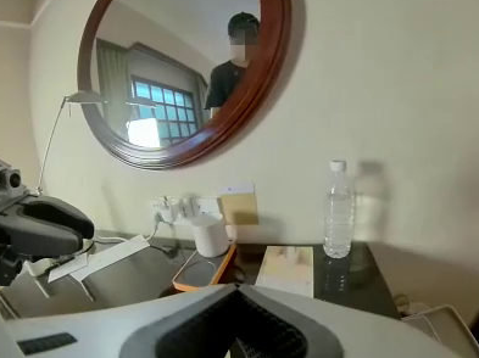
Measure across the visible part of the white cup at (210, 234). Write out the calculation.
Actual span ≈ 7.9 cm
Opposite edges: (194, 238), (226, 232)
Span in the image = √((226 - 194)² + (238 - 232)²) = 33 px
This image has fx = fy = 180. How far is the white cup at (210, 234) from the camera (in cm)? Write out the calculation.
Depth = focal length × actual span / span in the image = 180 × 7.9 / 33 = 43.1 cm
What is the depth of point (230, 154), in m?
0.46
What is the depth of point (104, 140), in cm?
55.3
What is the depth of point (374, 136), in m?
0.35
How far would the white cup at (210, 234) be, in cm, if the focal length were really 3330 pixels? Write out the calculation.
Depth = focal length × actual span / span in the image = 3330 × 7.9 / 33 = 797.2 cm
